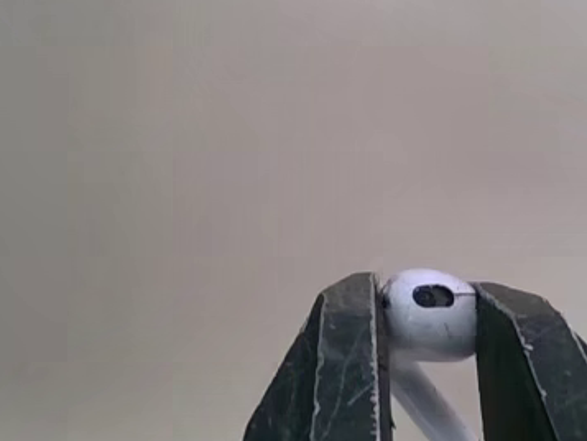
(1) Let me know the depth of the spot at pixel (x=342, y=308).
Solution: 8.3 cm
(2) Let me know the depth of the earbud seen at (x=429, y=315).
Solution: 8.7 cm
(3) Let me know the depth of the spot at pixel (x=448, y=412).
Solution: 10.2 cm
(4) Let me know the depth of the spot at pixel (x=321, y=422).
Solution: 6.3 cm
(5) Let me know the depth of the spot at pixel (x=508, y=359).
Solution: 7.4 cm
